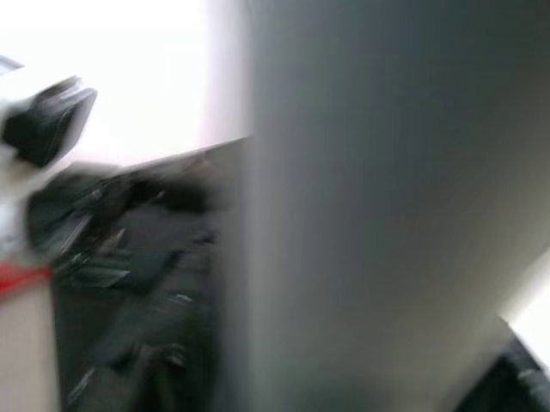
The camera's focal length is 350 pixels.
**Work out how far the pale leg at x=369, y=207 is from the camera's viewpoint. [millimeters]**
45 mm.

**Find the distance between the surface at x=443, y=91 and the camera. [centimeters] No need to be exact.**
4 cm, roughly.

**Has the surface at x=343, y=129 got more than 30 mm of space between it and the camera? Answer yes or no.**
yes

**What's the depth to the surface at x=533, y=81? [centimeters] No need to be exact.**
Estimated at 4 cm.

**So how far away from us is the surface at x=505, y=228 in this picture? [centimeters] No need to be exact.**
I'd say 4 cm.

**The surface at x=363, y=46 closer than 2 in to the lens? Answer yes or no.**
yes

